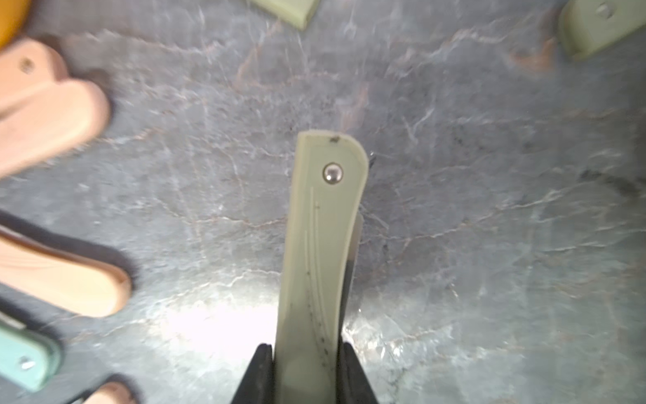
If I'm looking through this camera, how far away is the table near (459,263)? 12.9cm.
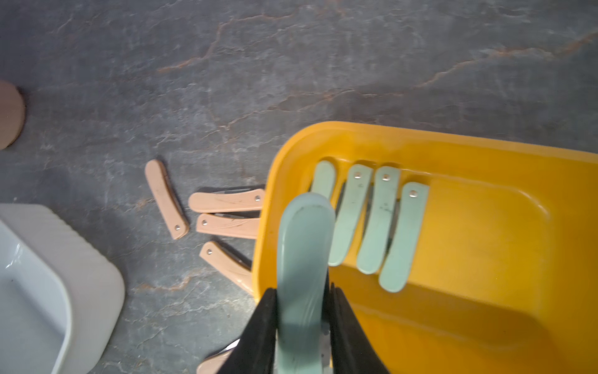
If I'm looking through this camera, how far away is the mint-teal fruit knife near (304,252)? 8.9cm.
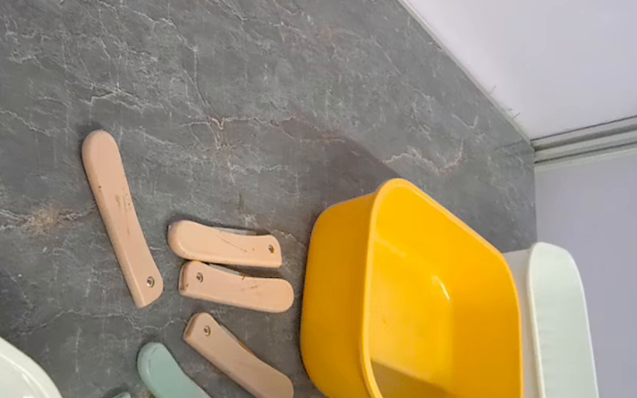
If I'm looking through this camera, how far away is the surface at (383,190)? 40.7cm.
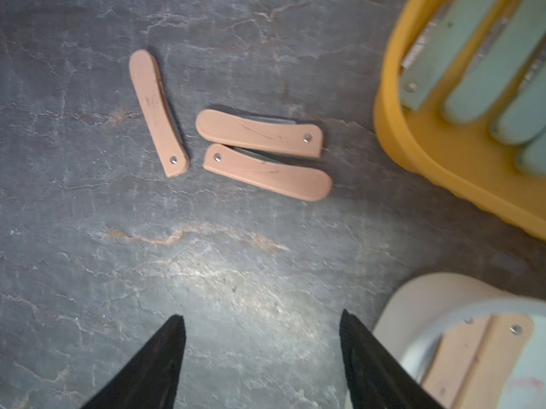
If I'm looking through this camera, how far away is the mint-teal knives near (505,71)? 14.5cm.
